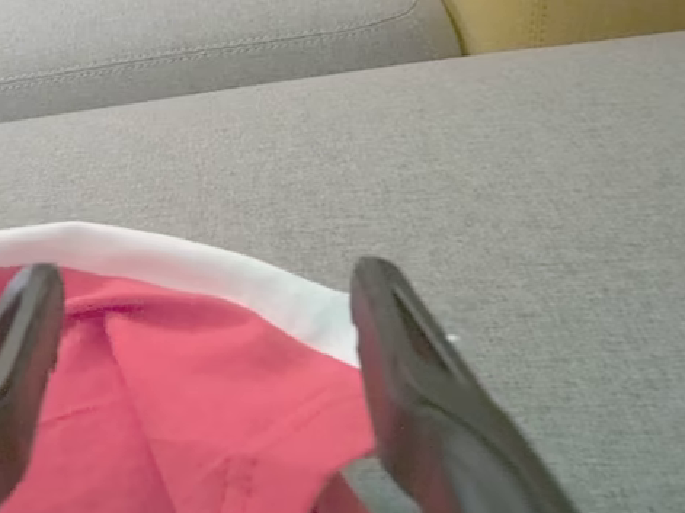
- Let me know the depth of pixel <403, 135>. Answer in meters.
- Pixel <403, 135> is at a depth of 0.34 metres.
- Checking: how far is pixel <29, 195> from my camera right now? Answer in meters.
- The distance from the camera to pixel <29, 195> is 0.32 metres.
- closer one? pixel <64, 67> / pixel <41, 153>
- Between pixel <64, 67> and pixel <41, 153>, the lens is nearest to pixel <41, 153>.
